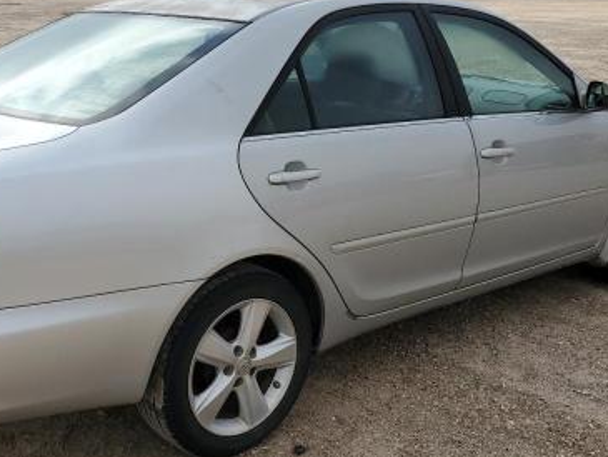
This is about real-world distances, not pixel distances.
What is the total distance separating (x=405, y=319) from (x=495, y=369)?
45 centimetres

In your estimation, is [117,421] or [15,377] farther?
[117,421]

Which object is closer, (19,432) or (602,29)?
(19,432)

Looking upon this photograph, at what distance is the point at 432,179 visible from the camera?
3.58m

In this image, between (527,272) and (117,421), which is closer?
(117,421)

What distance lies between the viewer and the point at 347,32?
3.53m

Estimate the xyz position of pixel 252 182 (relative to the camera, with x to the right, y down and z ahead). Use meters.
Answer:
(-0.17, -0.15, 2.95)

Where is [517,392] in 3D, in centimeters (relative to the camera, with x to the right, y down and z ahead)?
(87, 67, 372)

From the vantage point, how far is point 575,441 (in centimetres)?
337

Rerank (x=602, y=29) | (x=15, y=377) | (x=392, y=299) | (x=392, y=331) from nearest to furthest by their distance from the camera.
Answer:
(x=15, y=377) < (x=392, y=299) < (x=392, y=331) < (x=602, y=29)

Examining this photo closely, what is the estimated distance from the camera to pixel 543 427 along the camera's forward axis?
11.3 ft

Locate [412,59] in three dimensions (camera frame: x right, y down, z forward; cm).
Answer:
(45, -70, 375)

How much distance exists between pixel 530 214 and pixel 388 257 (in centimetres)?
95

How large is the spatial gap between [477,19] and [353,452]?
82.0 inches

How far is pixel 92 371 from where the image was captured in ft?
8.68

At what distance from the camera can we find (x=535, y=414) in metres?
3.54

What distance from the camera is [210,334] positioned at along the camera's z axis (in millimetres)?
2936

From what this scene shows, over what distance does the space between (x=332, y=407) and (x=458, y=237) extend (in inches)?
34.7

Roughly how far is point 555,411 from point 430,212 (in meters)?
0.92

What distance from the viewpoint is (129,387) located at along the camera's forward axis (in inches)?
108

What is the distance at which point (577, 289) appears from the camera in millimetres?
4955

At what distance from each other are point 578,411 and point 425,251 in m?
0.87

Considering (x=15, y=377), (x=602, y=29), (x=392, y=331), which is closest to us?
(x=15, y=377)
